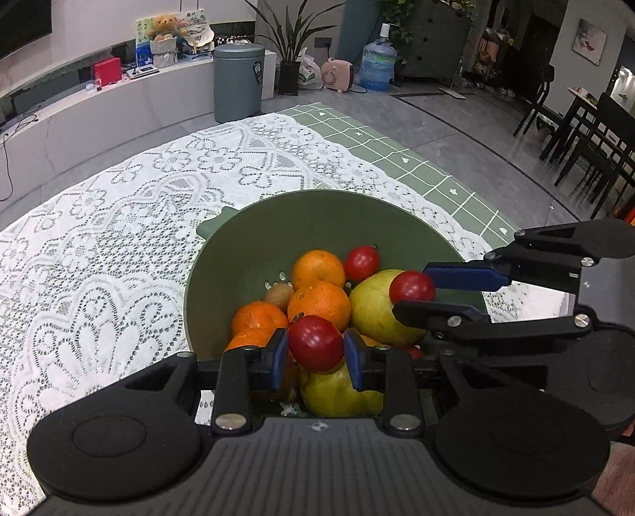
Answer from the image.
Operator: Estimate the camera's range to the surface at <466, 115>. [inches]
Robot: approximately 81.9 inches
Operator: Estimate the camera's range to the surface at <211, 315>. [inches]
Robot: approximately 7.0 inches
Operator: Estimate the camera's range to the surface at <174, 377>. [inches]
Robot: approximately 2.9 inches
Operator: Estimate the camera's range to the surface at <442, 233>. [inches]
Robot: approximately 13.7 inches
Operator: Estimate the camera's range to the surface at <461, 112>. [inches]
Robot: approximately 82.6 inches
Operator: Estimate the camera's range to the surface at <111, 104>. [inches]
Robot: approximately 37.1 inches
